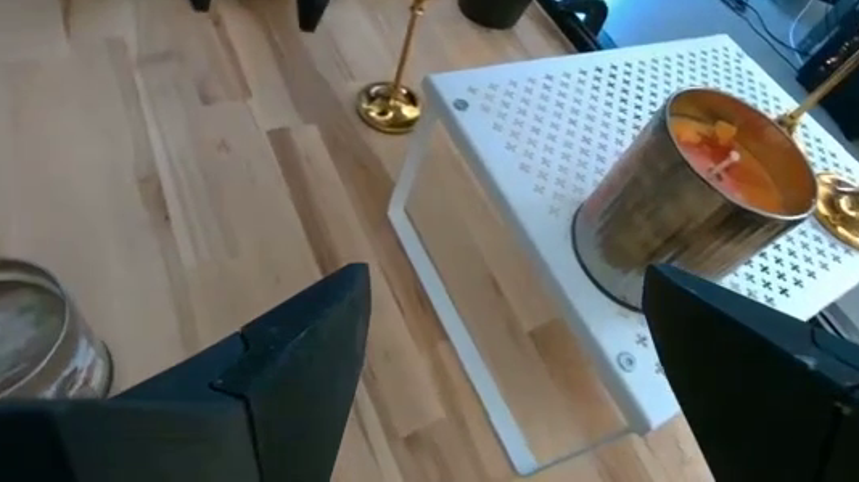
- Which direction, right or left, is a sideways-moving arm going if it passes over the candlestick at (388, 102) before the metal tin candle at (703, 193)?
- right
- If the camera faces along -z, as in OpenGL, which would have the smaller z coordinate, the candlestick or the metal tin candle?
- the candlestick
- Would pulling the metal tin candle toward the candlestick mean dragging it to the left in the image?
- yes
